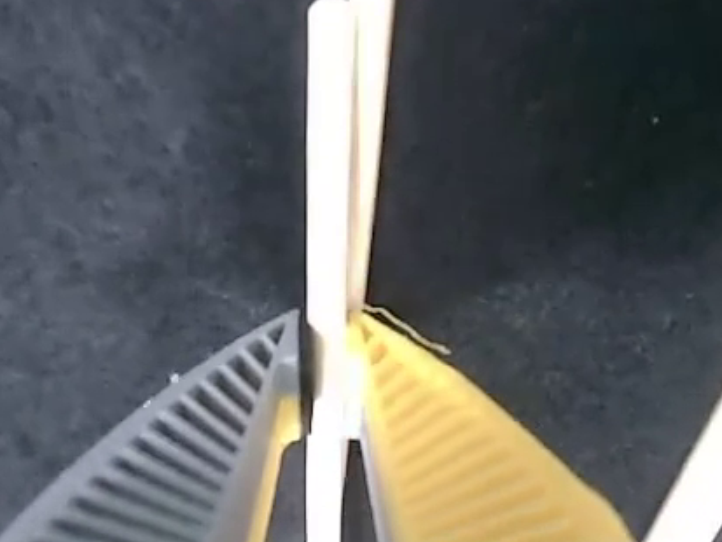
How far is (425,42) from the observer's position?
104 millimetres

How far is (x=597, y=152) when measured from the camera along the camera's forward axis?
0.372ft

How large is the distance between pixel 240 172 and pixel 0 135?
0.03 metres

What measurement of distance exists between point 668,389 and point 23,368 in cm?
10.7

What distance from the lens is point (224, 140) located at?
11.0 centimetres

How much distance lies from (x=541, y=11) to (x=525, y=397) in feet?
0.21

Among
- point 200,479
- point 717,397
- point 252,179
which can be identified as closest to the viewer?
point 200,479

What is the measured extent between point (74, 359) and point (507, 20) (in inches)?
3.32

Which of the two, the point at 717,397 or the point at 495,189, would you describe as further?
the point at 717,397

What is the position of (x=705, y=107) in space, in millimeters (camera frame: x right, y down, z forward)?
(48, -23, 110)

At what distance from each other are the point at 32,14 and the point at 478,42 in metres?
0.06

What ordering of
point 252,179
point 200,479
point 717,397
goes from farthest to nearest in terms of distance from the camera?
point 717,397 → point 252,179 → point 200,479

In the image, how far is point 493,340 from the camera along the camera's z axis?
0.13m

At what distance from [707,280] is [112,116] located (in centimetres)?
9.3

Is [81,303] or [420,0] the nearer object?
[420,0]

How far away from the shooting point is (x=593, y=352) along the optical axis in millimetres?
133

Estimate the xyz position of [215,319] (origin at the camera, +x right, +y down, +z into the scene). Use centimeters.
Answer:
(-2.3, 0.8, 12.6)

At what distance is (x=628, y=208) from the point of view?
0.12m

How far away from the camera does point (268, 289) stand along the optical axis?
123 millimetres

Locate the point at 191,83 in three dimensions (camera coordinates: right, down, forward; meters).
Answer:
(-0.023, -0.025, 0.105)

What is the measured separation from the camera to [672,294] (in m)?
0.13

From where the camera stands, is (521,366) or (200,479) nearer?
(200,479)

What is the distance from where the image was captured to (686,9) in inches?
4.05
